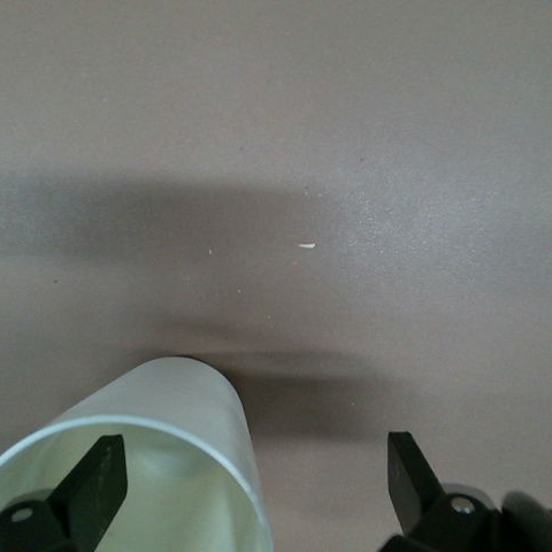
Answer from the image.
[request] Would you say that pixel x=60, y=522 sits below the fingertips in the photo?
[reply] yes
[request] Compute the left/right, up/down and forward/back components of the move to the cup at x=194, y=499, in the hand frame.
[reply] 26 mm left, 31 mm down, 11 mm forward
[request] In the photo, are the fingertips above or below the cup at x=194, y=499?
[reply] above
